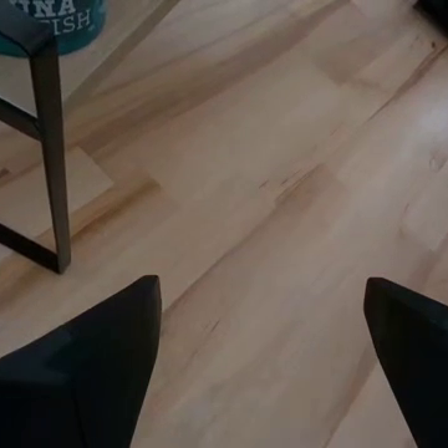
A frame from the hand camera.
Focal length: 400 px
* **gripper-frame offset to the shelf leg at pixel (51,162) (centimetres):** left by 8, up by 3 and forward by 6
